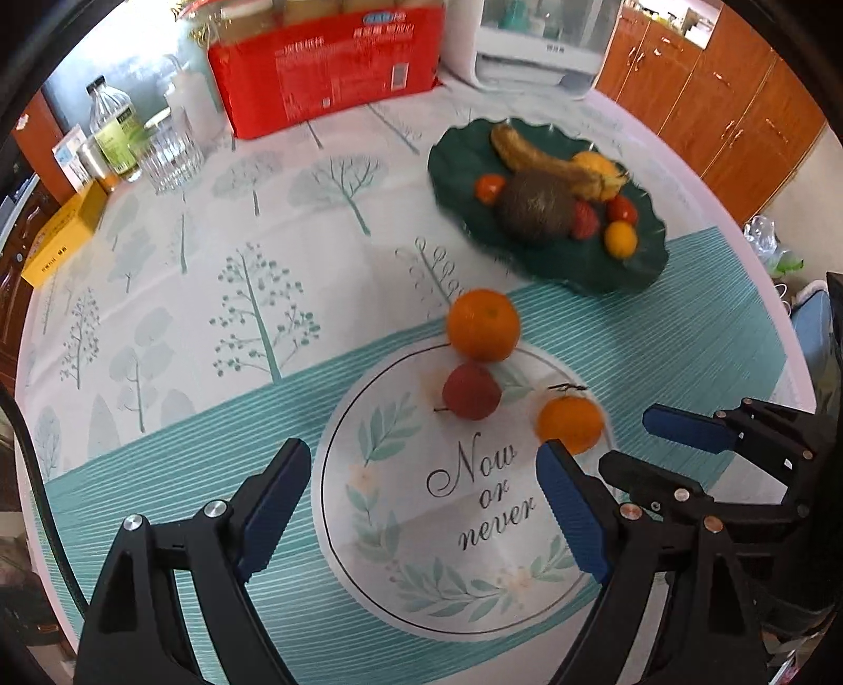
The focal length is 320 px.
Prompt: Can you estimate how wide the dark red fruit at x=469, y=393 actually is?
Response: 1.2 inches

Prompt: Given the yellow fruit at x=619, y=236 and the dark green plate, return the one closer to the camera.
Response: The yellow fruit

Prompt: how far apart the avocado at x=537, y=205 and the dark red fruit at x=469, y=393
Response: 5.4 inches

